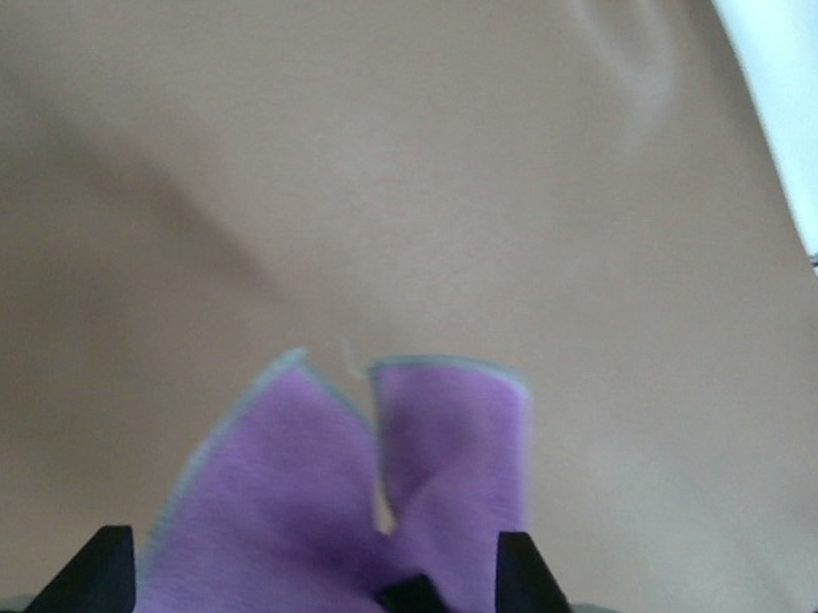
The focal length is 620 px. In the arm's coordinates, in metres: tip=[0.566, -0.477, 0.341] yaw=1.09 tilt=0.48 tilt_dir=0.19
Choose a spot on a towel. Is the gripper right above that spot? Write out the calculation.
Towel: pixel (303, 499)
Where the gripper would land: (259, 406)
Gap right in the image: about 0.008 m
Gap up in the image: about -0.025 m
Image right, in the arm's axes = (cos(yaw), sin(yaw)) = (cos(1.09), sin(1.09)) = (0.462, 0.887)
Image up, in the arm's axes = (-sin(yaw), cos(yaw)) = (-0.887, 0.462)
Move = gap right * image right + gap up * image up = 0.008 * (0.462, 0.887) + (-0.025) * (-0.887, 0.462) = (0.026, -0.004) m
Goal = tip + move = (0.566, -0.477) + (0.026, -0.004) = (0.592, -0.481) m
Length of the move = sqrt(0.026^2 + (-0.004)^2) = 0.026 m
Lined up (within 0.02 m)? 0.026 >= 0.02, so no
